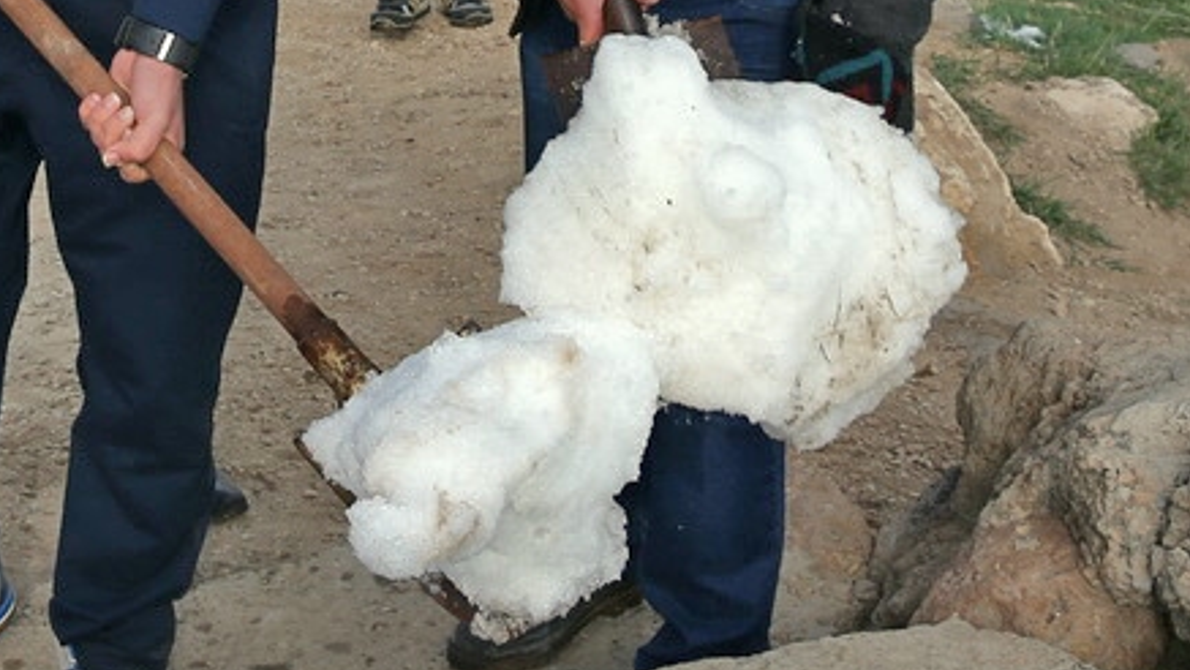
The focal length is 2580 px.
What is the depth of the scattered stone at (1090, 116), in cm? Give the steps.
Edges: (1034, 82), (1131, 148)
Actual size ≈ 29.3 cm
Apparent size = √((1131 - 1034)² + (148 - 82)²) = 117 px
Distance = focal length × actual size / apparent size = 2580 × 29.3 / 117 = 646.1 cm
